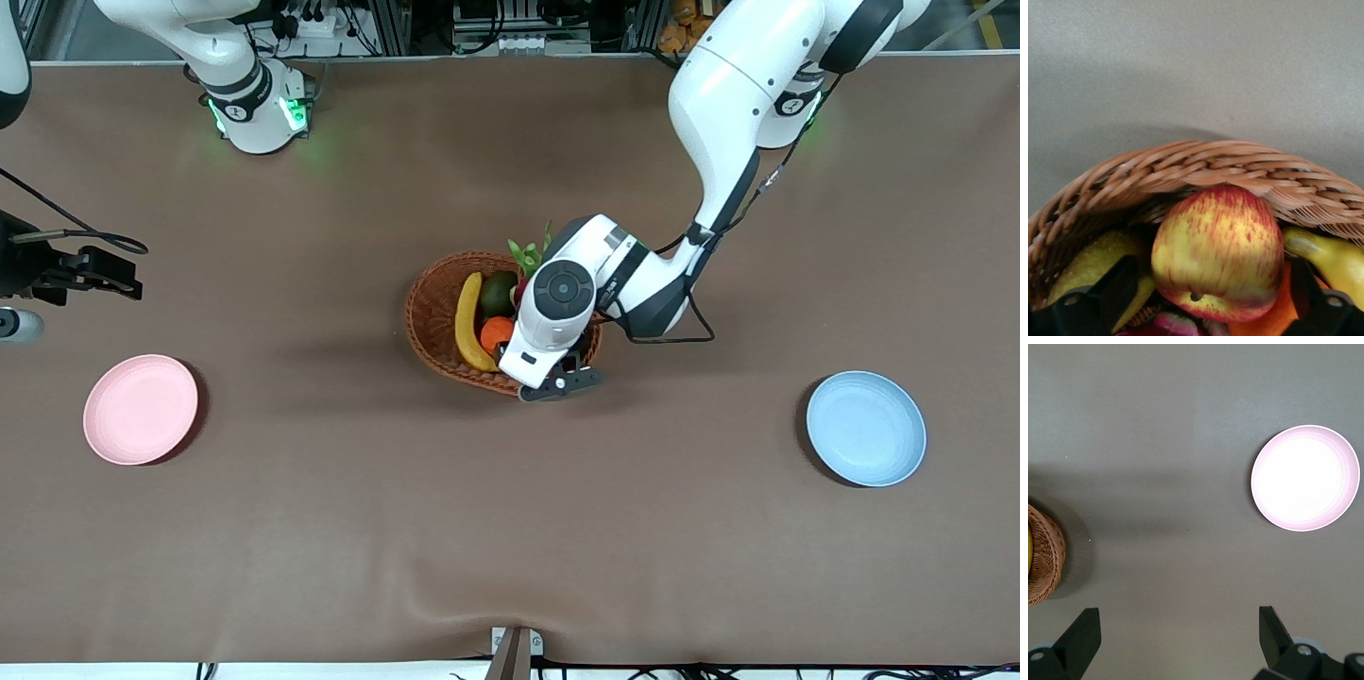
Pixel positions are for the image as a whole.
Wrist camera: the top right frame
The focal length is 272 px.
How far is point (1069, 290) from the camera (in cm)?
13.2
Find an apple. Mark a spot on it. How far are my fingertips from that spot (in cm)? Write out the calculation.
Where the fingertips would meet: at (1214, 273), depth ≈ 16.4 cm
Apple: at (1216, 252), depth ≈ 11.7 cm
Forward = object depth - fingertip depth = 11.7 - 16.4 = -4.7 cm
Right of the fingertips ≈ 0.4 cm
Down from the fingertips ≈ -2.7 cm
Distance = √(forward² + right² + down²) = √((-4.7)² + 0.4² + (-2.7)²) = 5.4 cm
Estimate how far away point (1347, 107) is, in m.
0.180
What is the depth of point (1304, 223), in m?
0.162
